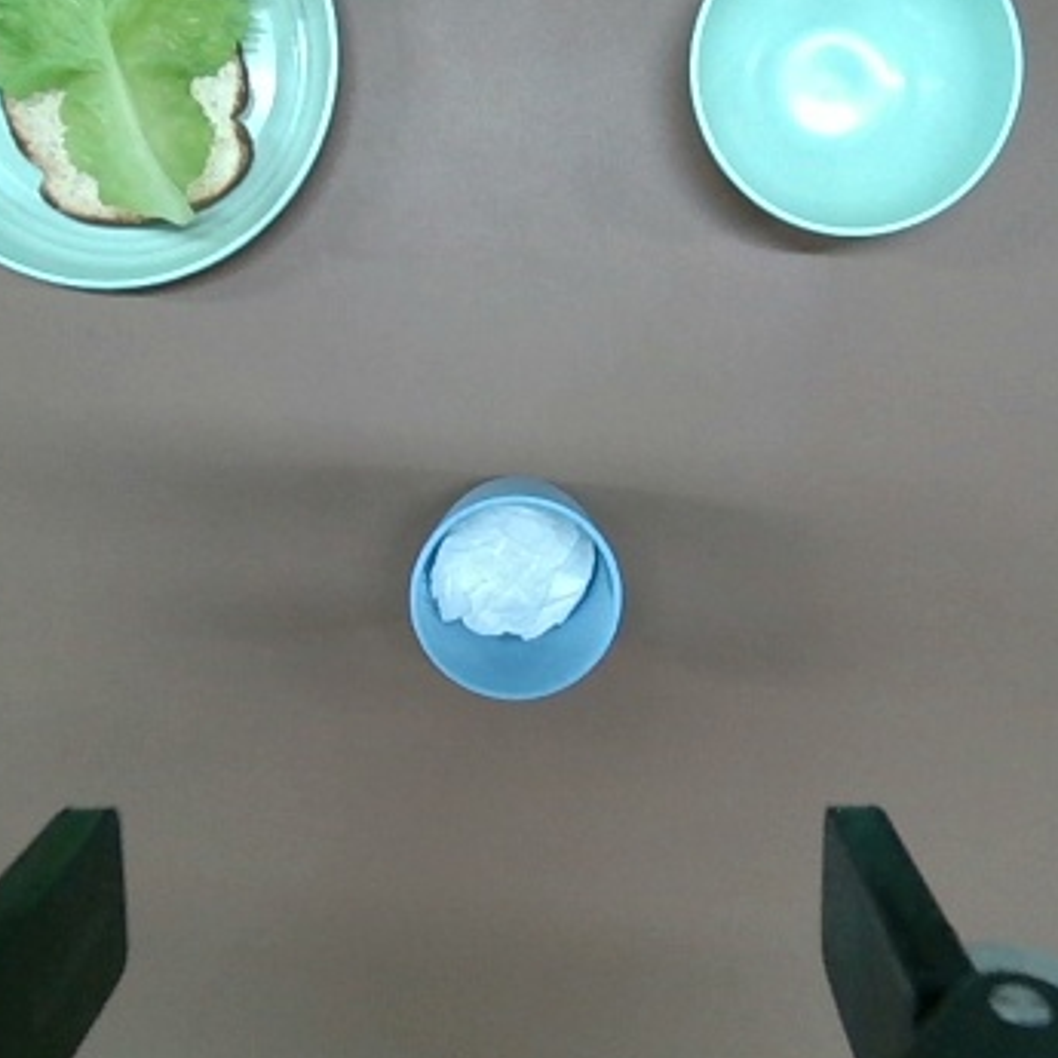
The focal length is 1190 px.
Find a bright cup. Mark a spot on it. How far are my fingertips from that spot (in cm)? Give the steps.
Where the fingertips would meet: at (477, 834), depth ≈ 16.4 cm
Bright cup: at (513, 670), depth ≈ 47.7 cm
Forward = object depth − fingertip depth = 47.7 − 16.4 = 31.3 cm
Right of the fingertips ≈ -0.5 cm
Down from the fingertips ≈ 5.2 cm
Distance = √(forward² + right² + down²) = √(31.3² + (-0.5)² + 5.2²) = 31.7 cm
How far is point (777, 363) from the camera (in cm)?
54.3
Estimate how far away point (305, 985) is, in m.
0.57
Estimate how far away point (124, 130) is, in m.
0.48
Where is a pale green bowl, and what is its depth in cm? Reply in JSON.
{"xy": [860, 62], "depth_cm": 51.6}
